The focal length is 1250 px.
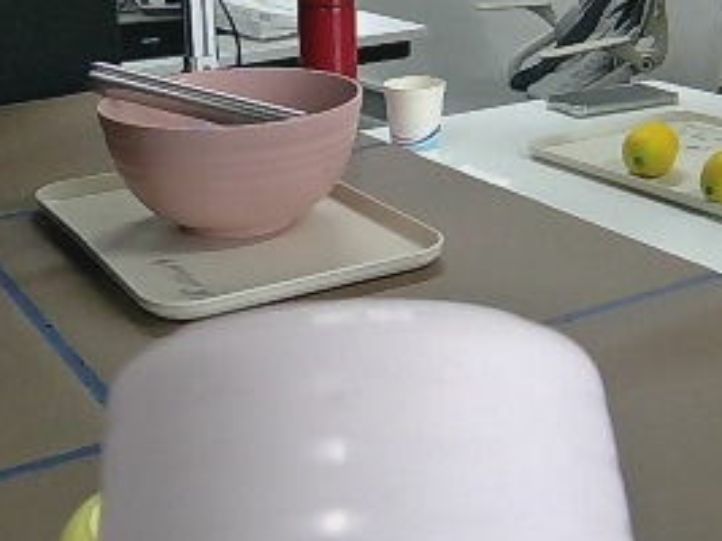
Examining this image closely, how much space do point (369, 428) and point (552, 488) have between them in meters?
0.018

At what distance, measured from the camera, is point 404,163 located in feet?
3.588

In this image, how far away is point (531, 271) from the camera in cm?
84.3

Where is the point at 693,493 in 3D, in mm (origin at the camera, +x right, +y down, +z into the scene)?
(147, 98, 584)

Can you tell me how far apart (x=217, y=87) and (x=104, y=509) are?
2.878 feet

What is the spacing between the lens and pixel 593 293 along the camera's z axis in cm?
80.5

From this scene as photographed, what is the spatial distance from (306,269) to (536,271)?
15.2 cm

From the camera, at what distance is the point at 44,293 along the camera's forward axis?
0.825m

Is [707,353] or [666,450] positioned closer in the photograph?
[666,450]

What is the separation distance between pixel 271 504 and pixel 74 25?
4.422 ft

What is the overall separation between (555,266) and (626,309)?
3.22 inches

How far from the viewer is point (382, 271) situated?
2.747 ft

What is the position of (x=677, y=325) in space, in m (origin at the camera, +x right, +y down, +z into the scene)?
(0.184, 0.031, 0.758)

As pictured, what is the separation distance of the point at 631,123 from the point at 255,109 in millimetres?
816

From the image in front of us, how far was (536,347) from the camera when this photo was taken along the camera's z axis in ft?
0.427

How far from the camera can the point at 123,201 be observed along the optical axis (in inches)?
39.57

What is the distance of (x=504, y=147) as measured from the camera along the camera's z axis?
151.3cm

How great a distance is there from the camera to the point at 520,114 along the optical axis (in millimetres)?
1651

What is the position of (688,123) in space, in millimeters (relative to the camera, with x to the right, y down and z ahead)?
(406, -185, 1584)
